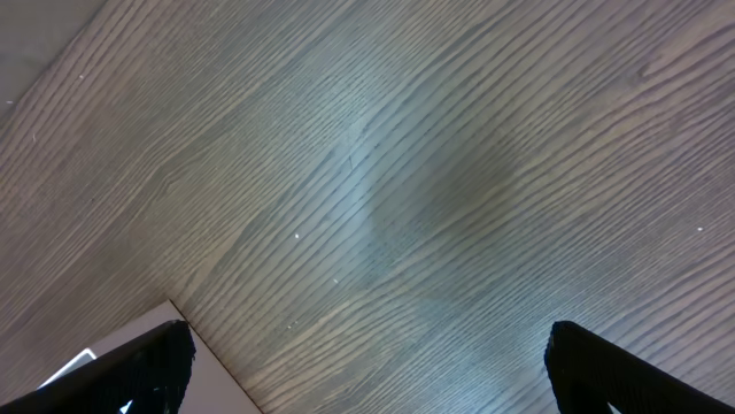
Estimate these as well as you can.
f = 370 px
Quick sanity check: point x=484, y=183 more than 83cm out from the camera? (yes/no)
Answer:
No
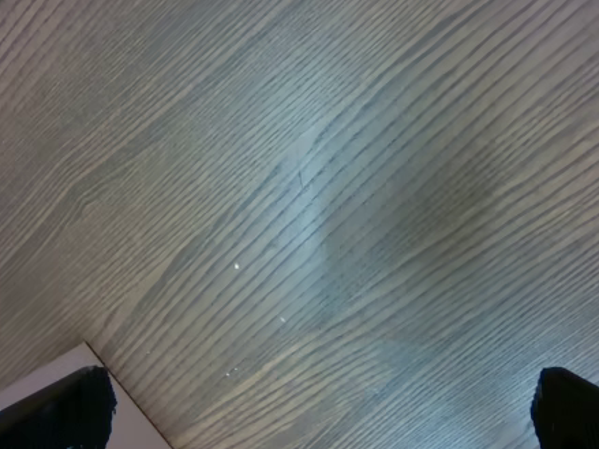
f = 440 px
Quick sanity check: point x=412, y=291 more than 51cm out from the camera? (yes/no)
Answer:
No
